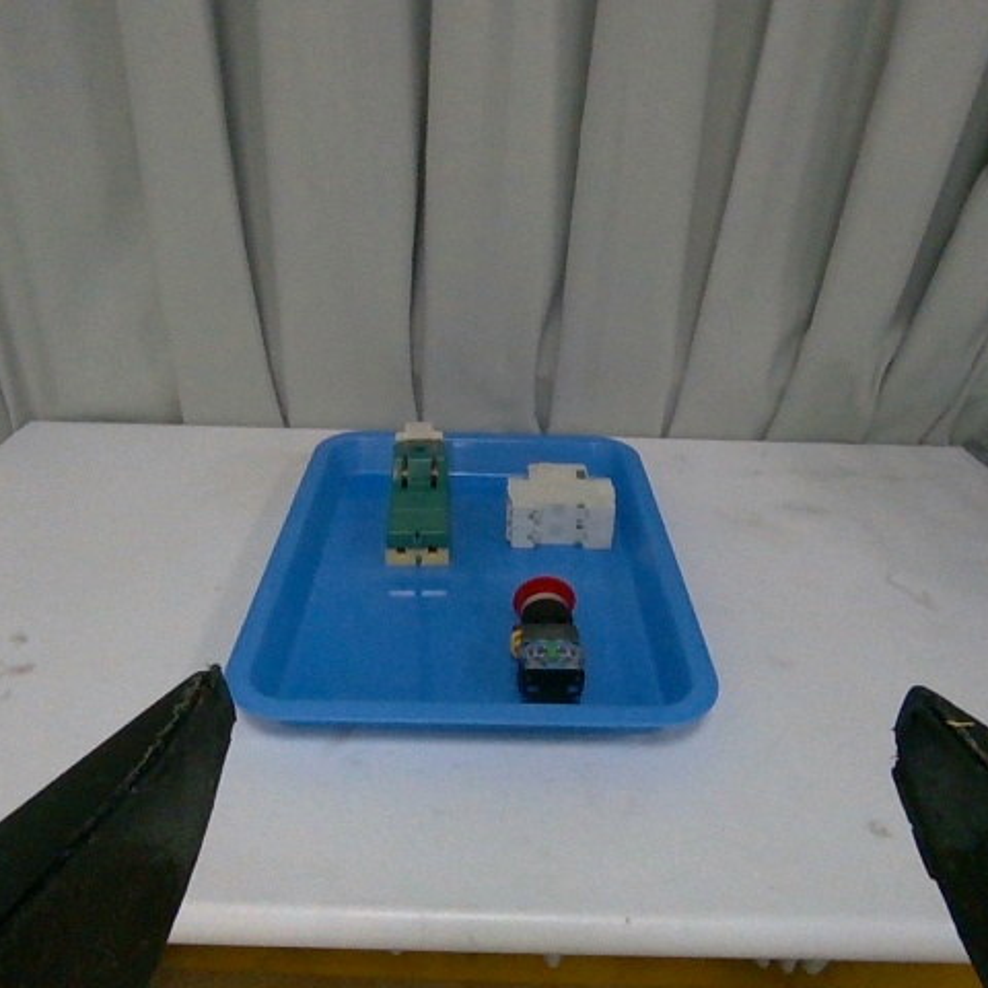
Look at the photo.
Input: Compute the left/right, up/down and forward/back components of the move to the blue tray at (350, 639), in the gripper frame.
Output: left 86 millimetres, down 255 millimetres, forward 321 millimetres
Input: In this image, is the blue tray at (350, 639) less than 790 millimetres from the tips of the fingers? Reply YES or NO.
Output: YES
